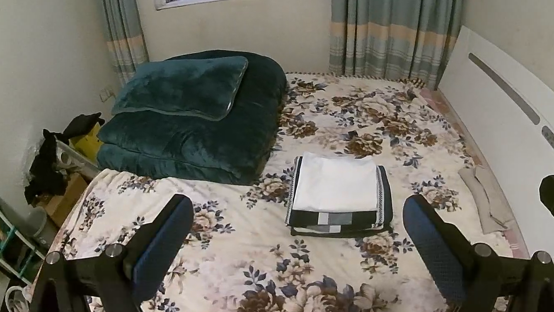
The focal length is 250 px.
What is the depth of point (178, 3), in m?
1.768
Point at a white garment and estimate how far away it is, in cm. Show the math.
Pixel: (340, 183)
Endpoints: (298, 181), (376, 186)
Span in the image = √((376 - 298)² + (186 - 181)²) = 78 px
Actual span ≈ 24.4 cm
Distance from the camera = focal length × actual span / span in the image = 250 × 24.4 / 78 = 78.2 cm
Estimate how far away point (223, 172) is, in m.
0.940
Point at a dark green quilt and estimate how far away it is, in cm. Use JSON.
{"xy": [146, 143], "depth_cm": 97.8}
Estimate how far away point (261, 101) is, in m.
1.173
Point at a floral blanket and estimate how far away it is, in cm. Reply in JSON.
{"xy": [248, 295], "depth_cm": 60.1}
